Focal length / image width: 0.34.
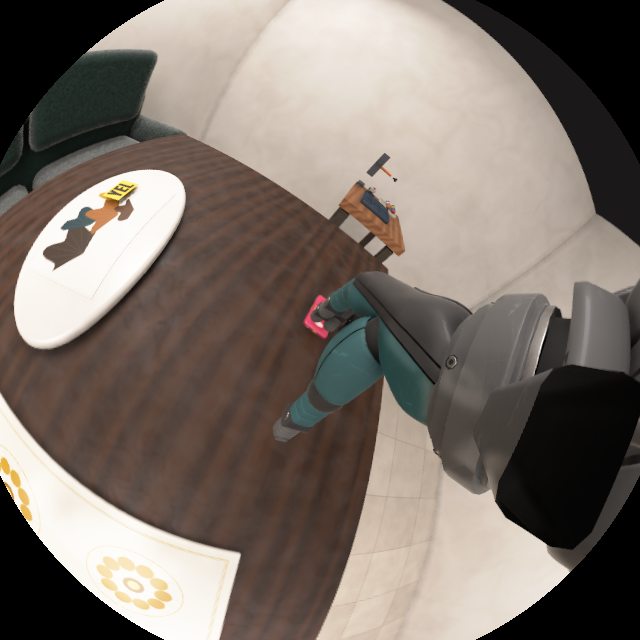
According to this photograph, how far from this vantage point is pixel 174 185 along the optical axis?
351 mm

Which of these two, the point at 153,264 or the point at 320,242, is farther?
the point at 320,242

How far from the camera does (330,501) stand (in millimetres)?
258

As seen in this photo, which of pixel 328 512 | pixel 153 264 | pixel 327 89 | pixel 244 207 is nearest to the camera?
pixel 328 512

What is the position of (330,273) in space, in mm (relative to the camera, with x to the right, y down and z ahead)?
(27, -121, 548)

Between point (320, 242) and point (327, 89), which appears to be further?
point (327, 89)

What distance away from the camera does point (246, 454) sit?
23.9cm

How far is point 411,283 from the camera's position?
2.35 m

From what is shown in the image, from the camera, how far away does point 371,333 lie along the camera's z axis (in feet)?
0.29

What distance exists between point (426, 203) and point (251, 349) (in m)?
2.10

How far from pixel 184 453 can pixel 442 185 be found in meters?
2.32

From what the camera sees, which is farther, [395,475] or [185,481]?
[395,475]

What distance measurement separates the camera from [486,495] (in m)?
0.93

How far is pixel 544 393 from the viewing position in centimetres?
1.7

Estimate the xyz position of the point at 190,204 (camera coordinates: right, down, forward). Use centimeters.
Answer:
(-30.0, -26.8, 38.4)

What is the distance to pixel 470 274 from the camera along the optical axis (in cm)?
201.4

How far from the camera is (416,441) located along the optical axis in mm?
1491

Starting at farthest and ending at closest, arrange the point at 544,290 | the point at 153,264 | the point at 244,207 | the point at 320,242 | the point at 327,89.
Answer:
the point at 544,290, the point at 327,89, the point at 320,242, the point at 244,207, the point at 153,264

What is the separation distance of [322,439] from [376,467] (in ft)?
4.01

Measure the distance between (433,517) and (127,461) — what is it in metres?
2.27

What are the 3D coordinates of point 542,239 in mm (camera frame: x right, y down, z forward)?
(2500, -905, 1343)

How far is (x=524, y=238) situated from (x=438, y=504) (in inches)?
111.28

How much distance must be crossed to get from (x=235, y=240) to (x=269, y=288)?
0.14 metres
